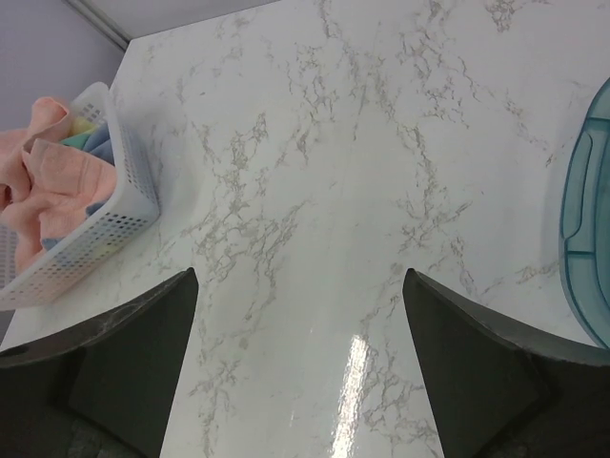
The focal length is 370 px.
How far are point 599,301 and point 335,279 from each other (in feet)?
0.756

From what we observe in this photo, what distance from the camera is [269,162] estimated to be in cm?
50.3

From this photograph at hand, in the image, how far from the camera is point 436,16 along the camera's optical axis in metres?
0.459

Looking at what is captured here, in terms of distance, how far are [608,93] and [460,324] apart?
0.273 m

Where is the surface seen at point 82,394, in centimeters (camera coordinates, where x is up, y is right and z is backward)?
(-3.3, -4.5, -7.4)

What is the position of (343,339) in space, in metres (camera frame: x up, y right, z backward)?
(-0.111, 0.041, -0.378)

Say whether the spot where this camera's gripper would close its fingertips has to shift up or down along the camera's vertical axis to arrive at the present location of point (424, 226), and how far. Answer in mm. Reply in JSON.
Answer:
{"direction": "up", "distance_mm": 24}

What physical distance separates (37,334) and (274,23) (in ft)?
2.110

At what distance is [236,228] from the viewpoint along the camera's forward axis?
19.31 inches

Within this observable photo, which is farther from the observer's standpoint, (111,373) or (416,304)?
(416,304)

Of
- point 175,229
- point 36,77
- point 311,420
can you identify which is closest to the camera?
point 311,420

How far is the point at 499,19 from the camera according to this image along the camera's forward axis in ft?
1.371

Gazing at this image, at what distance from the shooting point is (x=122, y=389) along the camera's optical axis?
90 millimetres

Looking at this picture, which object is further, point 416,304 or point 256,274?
point 256,274

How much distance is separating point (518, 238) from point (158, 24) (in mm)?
788

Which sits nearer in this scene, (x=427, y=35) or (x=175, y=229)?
(x=427, y=35)

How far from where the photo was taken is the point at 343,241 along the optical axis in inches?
16.29

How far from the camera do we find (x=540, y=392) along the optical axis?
2.55 inches

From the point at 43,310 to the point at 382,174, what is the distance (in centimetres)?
60.5

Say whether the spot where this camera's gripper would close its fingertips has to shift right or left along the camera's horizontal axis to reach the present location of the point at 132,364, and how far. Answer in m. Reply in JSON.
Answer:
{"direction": "left", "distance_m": 0.042}

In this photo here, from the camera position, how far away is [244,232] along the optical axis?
0.483 metres

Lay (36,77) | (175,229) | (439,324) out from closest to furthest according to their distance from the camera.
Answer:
(439,324)
(175,229)
(36,77)

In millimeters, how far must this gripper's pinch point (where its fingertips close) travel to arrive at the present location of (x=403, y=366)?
241

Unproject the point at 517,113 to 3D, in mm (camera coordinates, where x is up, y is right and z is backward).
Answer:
(118, 216, -373)

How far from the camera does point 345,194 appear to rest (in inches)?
17.05

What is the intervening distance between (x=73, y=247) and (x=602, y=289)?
1.888 ft

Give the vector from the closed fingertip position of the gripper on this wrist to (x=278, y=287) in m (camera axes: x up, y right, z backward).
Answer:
(-0.046, -0.026, -0.283)
